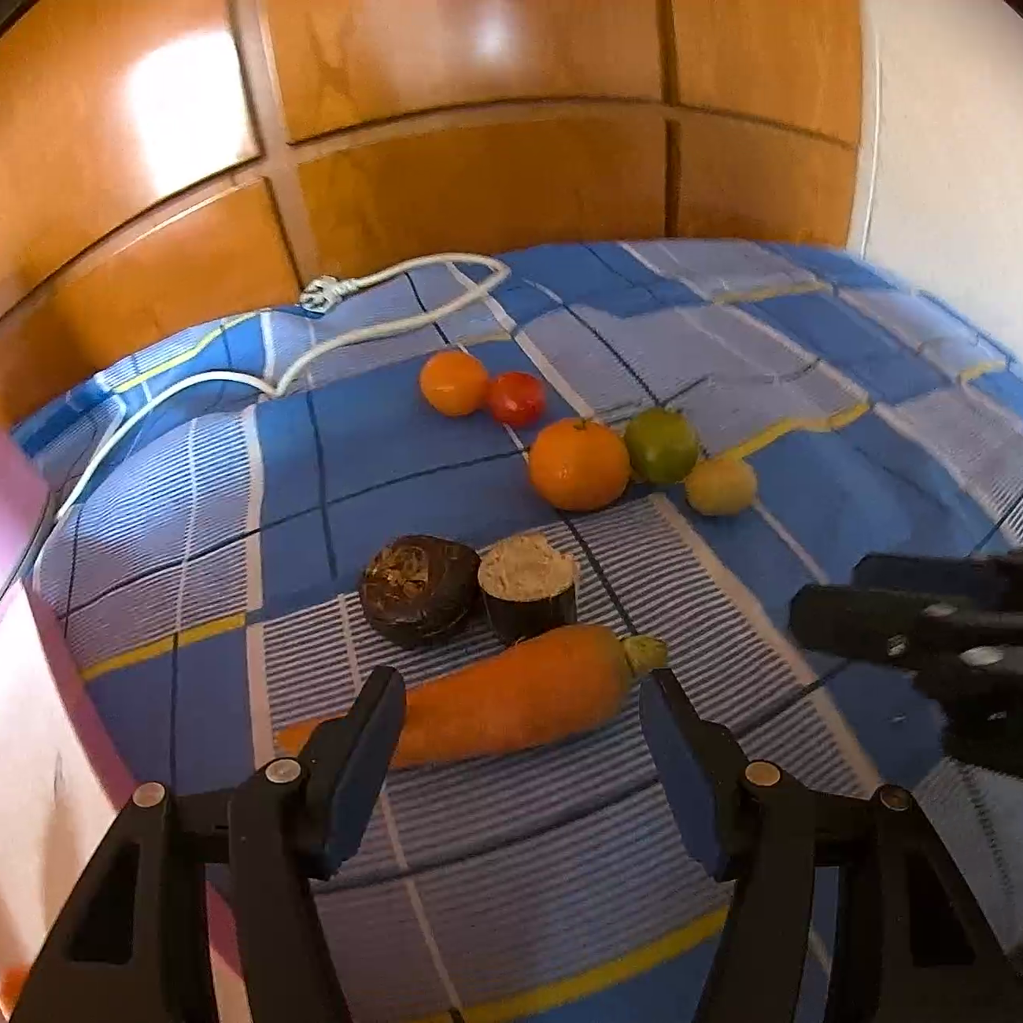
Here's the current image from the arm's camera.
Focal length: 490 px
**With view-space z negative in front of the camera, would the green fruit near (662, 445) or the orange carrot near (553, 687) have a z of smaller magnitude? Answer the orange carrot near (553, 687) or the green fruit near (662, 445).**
the orange carrot

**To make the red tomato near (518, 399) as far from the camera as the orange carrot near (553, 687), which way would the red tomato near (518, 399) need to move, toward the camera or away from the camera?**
toward the camera

